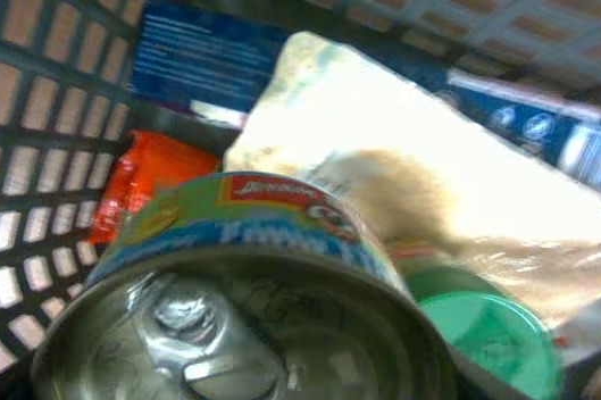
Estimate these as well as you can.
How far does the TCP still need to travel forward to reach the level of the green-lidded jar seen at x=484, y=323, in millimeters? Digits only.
42

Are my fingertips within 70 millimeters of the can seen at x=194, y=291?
yes

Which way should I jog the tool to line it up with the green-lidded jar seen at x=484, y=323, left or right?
right

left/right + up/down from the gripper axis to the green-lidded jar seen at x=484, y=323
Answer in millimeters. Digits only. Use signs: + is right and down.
[95, 34]

